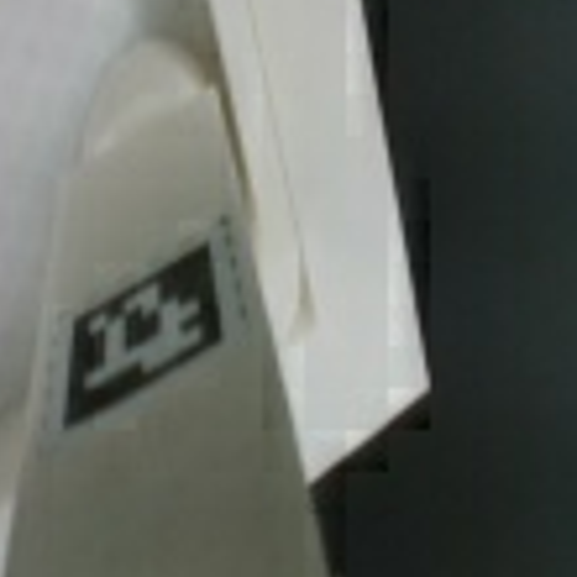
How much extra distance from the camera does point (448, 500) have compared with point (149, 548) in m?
Around 0.152 m, I think.
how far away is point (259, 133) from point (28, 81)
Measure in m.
About 0.055 m apart.
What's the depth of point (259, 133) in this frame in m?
Looks like 0.170 m.
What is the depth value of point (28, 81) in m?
Somewhere near 0.182 m.
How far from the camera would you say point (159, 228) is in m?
Close to 0.126 m.
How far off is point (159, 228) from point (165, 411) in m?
About 0.033 m.
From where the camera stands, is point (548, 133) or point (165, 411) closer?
It's point (165, 411).
